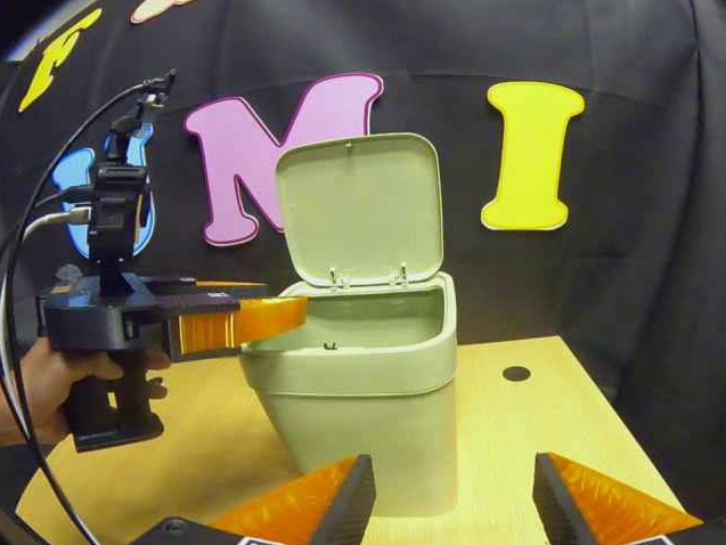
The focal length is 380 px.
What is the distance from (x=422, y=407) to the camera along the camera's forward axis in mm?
281

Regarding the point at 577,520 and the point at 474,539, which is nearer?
the point at 577,520

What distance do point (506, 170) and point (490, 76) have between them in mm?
182

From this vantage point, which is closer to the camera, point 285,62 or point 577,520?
point 577,520

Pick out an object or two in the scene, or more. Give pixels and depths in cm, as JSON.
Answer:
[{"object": "garbage bin", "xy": [356, 421], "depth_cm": 29.9}, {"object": "lid", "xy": [359, 208], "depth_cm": 42.4}]

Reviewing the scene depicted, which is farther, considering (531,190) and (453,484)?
(531,190)

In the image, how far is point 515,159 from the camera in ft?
1.72

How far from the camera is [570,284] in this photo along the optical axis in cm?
62.2

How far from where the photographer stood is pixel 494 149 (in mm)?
527

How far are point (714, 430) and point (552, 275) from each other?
0.51m

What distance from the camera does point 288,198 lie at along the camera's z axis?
0.43 m

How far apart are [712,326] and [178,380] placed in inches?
45.95

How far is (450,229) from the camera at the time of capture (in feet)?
1.99

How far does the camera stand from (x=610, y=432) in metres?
0.40

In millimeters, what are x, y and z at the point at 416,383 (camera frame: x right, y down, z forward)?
(40, 99, 272)

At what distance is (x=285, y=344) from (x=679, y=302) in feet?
2.26

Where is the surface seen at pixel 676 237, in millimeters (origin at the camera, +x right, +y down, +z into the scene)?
(569, -94, 489)

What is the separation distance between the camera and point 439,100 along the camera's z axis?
50.5cm
